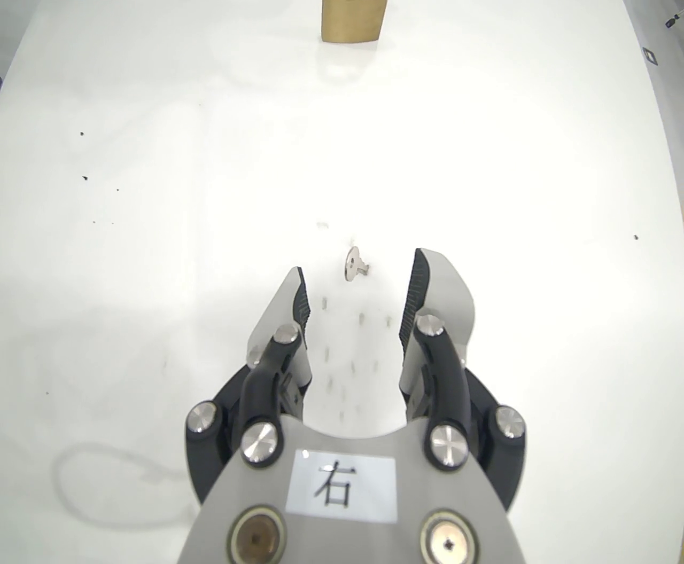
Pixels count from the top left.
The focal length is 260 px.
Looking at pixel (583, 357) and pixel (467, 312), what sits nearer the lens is pixel (467, 312).
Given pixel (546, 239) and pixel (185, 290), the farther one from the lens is pixel (546, 239).
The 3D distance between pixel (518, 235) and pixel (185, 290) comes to 220 mm.
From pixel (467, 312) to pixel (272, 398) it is 59 mm.
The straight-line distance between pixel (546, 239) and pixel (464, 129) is 99 mm.
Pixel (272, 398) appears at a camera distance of 64 mm.
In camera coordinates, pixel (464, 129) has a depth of 184 mm.
